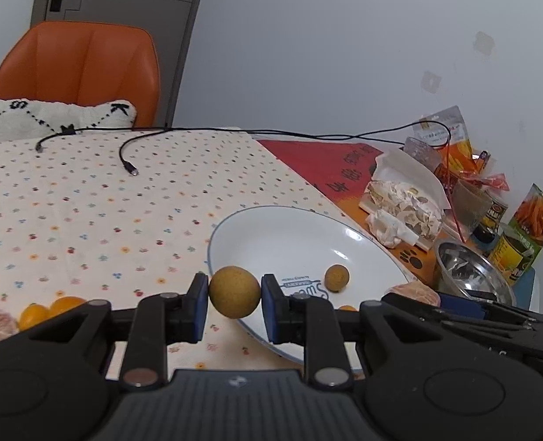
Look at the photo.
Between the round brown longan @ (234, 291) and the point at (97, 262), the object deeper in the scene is the point at (97, 262).
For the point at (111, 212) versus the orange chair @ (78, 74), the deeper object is the orange chair @ (78, 74).
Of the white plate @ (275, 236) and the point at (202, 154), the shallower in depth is the white plate @ (275, 236).
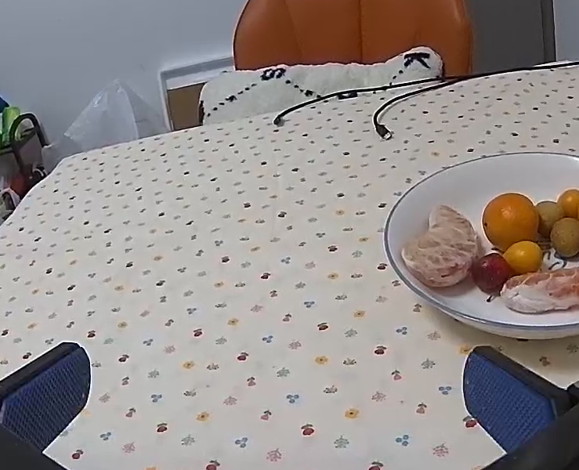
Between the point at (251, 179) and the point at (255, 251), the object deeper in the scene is the point at (251, 179).
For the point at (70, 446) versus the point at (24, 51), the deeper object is the point at (24, 51).
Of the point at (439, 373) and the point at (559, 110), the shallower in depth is the point at (439, 373).
